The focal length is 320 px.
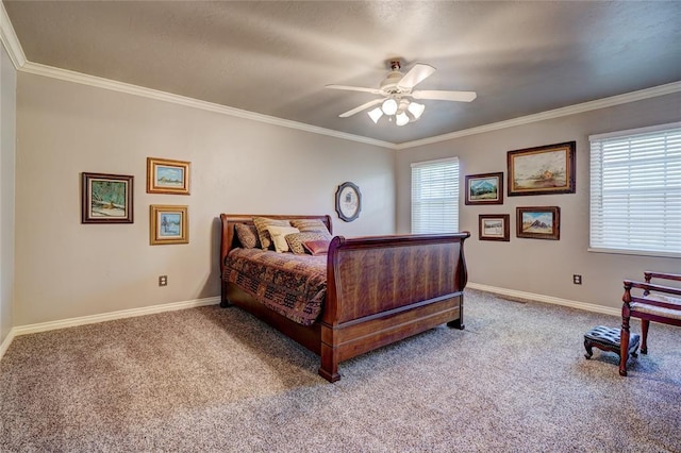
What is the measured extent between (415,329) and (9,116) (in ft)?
12.9

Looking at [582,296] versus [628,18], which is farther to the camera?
[582,296]

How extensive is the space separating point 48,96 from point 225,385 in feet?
10.7

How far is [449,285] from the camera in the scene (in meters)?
3.20

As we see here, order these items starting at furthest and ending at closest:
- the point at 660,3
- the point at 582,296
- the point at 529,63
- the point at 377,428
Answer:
1. the point at 582,296
2. the point at 529,63
3. the point at 660,3
4. the point at 377,428

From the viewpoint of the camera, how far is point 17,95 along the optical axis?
2941 mm

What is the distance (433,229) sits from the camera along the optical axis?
18.8 ft

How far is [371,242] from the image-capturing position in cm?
244

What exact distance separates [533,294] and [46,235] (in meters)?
5.74

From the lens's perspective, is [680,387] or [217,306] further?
[217,306]

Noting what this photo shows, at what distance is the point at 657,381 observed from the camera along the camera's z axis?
222cm

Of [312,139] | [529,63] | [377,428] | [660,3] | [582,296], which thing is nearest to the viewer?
[377,428]

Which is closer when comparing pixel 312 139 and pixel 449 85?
pixel 449 85

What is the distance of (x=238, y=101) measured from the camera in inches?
155

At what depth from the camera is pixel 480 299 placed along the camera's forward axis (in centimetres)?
436

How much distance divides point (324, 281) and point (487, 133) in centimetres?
393

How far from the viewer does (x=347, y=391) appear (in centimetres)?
208

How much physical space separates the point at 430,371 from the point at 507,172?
345cm

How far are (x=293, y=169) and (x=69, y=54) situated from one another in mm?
2697

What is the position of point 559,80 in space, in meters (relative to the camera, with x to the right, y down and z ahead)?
(2.23, -1.49, 3.25)

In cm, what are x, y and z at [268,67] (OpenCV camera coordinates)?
(-68, -151, 304)

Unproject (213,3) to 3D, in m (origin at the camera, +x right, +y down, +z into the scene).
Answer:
(-0.85, -1.49, 2.13)

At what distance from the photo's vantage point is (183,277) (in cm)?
392
